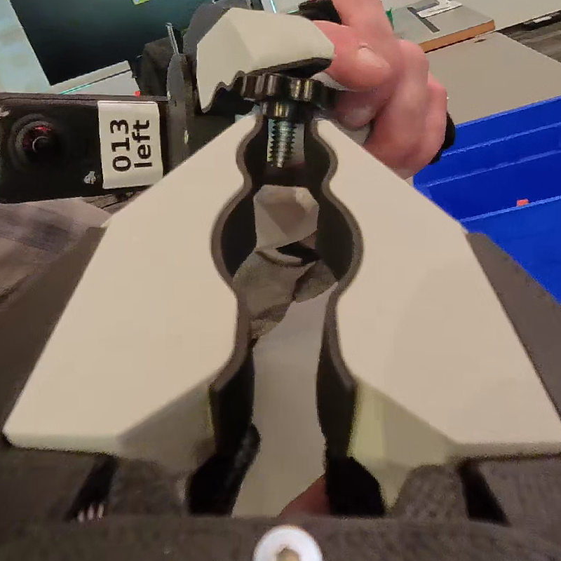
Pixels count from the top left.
Q: So which is further, the spot at pixel (285, 177) or the spot at pixel (218, 283)?
A: the spot at pixel (285, 177)
Q: Is the distance from the camera to the spot at pixel (549, 336) smaller than the distance from the camera to the spot at pixel (312, 266)?
A: yes
Q: Is it the spot at pixel (42, 193) or the spot at pixel (185, 423) that's farther from the camera?
A: the spot at pixel (42, 193)
Q: What depth would a depth sensor at the camera report for the spot at pixel (139, 332)?
A: 79 mm
Q: If you measured straight from the spot at pixel (185, 423) to the spot at pixel (312, 266) with a ruler, what would you get?
A: 308 mm
Q: Determine the distance from the spot at pixel (42, 193) to the spot at pixel (285, 177).
A: 140 mm
